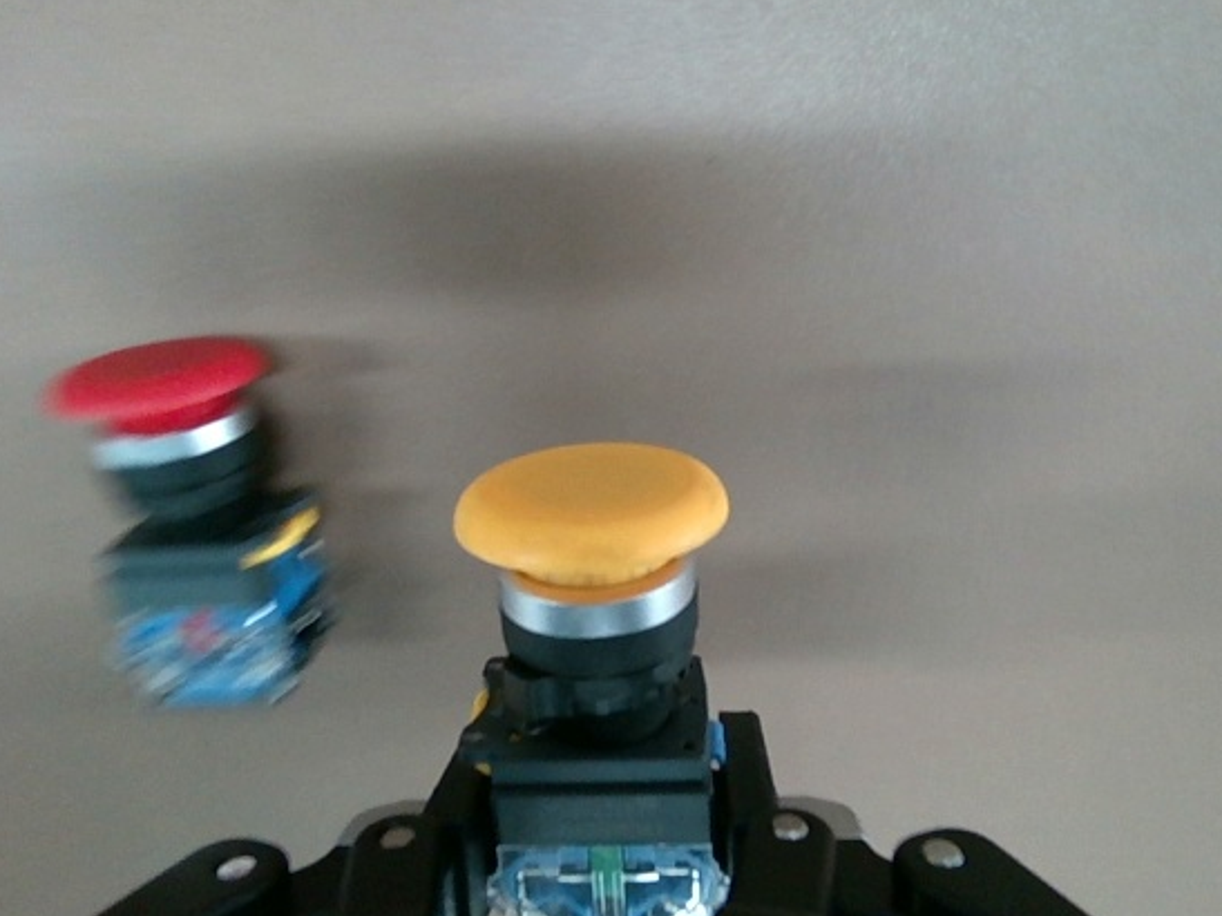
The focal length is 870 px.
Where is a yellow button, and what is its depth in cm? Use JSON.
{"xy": [599, 514], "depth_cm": 11.9}
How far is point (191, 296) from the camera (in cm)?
19.0
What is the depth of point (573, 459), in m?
0.14
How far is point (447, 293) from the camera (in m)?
0.19
